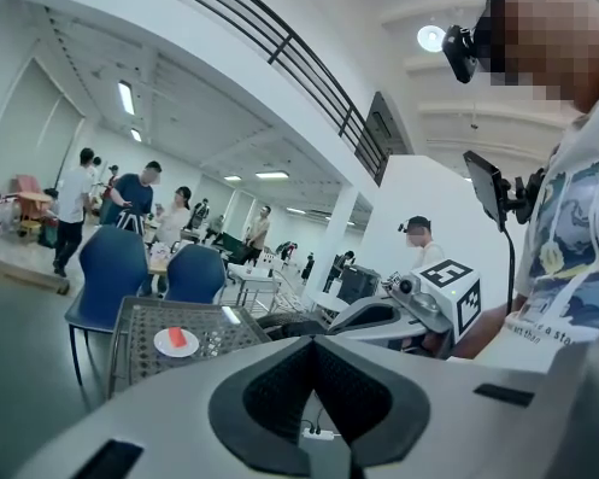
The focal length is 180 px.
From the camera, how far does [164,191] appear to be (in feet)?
16.659

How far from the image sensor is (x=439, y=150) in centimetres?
481.7

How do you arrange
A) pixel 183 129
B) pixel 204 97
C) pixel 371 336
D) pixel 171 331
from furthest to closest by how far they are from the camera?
1. pixel 183 129
2. pixel 204 97
3. pixel 171 331
4. pixel 371 336

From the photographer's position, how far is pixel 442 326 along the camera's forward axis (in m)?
0.150

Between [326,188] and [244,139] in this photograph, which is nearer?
[244,139]

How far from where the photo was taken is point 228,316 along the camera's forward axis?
82.6cm

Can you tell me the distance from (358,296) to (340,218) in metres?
1.278

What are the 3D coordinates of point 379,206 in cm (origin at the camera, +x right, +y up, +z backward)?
(159.1, 66.6, -345.3)

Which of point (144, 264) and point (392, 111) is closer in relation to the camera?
point (144, 264)

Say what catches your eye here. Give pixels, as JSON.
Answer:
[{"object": "table", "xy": [144, 358]}]

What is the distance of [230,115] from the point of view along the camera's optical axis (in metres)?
2.409

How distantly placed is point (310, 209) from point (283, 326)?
4936mm

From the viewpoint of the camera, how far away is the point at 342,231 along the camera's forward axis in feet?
10.019

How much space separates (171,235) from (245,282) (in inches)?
41.77

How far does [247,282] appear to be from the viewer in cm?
211.7

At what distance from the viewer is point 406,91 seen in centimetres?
330.9

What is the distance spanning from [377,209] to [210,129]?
11.897 feet

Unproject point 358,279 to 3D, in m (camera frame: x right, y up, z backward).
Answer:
(0.889, -0.599, -2.623)
